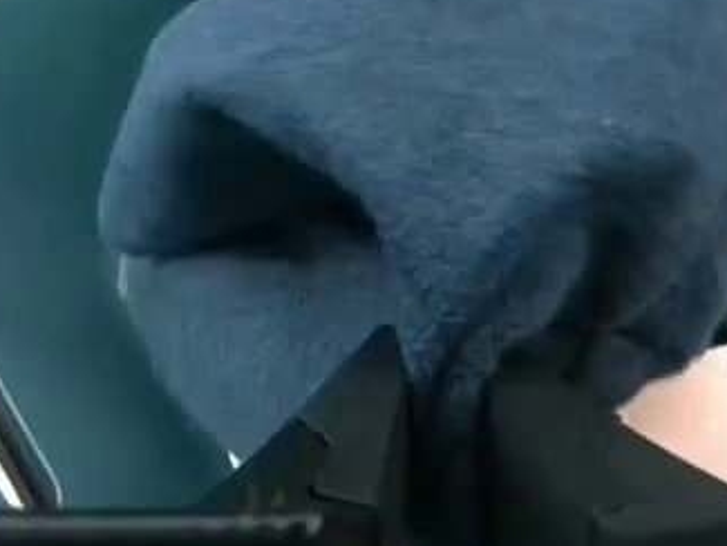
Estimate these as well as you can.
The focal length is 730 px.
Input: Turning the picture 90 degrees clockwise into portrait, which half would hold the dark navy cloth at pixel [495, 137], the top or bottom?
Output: bottom
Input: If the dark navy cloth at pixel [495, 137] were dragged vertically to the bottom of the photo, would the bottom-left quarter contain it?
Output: no
